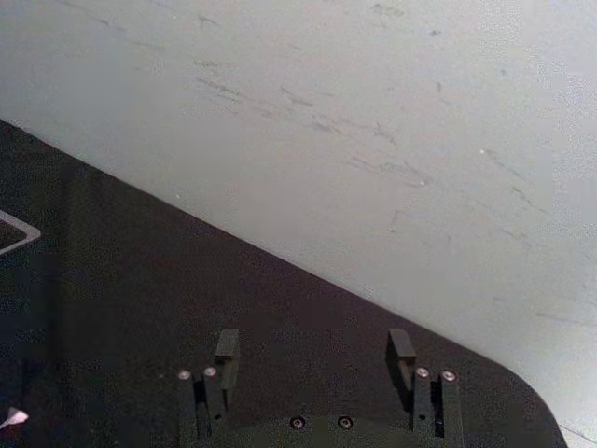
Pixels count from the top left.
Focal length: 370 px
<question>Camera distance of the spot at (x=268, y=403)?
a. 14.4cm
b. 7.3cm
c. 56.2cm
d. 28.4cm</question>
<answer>d. 28.4cm</answer>
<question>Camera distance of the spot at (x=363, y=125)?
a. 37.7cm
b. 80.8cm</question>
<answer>a. 37.7cm</answer>
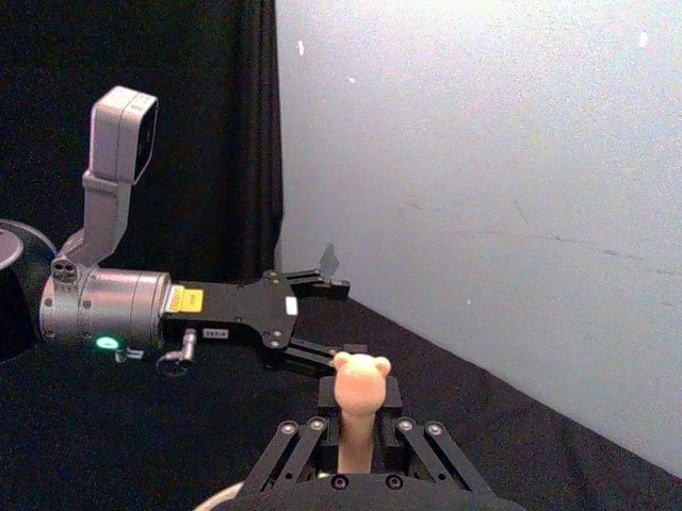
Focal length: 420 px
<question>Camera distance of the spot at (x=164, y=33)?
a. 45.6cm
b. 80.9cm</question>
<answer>b. 80.9cm</answer>
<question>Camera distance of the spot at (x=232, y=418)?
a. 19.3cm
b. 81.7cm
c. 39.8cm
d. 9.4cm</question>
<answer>c. 39.8cm</answer>
